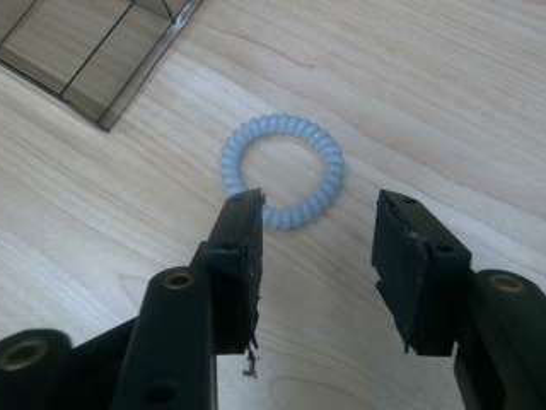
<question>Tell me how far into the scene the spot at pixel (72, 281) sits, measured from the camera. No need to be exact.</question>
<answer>16 cm</answer>
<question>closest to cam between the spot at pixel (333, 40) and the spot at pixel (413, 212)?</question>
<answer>The spot at pixel (413, 212)</answer>
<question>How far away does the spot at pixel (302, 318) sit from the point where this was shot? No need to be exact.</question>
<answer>15 cm</answer>
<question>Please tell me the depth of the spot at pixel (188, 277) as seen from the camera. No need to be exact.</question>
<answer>7 cm</answer>
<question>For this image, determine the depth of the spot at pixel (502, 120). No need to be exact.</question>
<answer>17 cm</answer>
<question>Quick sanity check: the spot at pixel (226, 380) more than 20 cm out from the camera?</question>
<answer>No</answer>
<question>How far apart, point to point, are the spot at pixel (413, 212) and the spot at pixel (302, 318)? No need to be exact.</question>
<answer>8 cm</answer>
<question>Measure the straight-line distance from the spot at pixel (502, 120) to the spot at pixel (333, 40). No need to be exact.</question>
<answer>9 cm</answer>
